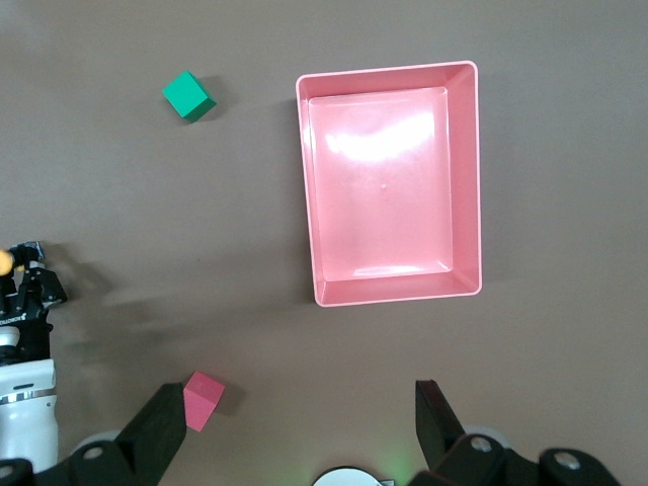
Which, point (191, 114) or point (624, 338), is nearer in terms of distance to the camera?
point (191, 114)

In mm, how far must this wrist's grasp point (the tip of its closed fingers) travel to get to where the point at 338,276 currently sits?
503

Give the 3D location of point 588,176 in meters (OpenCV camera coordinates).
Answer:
(0.424, -0.110, 0.628)

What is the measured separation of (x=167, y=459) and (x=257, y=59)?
0.59 m

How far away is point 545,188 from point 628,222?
152mm

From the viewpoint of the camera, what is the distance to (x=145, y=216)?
25.54 inches

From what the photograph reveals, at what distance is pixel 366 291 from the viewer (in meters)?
0.61

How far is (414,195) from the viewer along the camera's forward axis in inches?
25.11

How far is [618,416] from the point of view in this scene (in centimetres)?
70.4

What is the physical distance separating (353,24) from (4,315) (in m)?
0.64

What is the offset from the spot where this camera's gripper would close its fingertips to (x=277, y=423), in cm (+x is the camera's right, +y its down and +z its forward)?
(-7.8, 26.9, 55.2)

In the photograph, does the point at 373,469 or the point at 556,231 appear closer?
the point at 556,231

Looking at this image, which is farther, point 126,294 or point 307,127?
point 126,294

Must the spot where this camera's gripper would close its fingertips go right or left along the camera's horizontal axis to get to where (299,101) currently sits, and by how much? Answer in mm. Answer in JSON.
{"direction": "left", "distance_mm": 26}

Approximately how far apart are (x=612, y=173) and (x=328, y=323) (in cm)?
52.4

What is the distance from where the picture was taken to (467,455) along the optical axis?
0.328 ft

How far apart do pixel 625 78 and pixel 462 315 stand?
448 millimetres

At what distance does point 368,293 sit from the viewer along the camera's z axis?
1.966 ft

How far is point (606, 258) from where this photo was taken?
652mm

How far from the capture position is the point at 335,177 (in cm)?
63.6

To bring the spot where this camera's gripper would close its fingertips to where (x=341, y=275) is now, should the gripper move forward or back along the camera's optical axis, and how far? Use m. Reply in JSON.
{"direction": "forward", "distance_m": 0.501}

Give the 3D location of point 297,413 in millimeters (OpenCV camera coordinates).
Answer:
(-53, 308, 711)

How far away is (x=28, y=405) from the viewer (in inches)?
19.06

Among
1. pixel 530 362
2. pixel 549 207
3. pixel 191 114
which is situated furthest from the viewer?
pixel 530 362

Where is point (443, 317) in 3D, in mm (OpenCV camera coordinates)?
(203, 125, 674)

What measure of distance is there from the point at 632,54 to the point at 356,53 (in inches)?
16.52

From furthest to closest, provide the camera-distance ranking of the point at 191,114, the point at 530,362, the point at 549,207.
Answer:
1. the point at 530,362
2. the point at 549,207
3. the point at 191,114
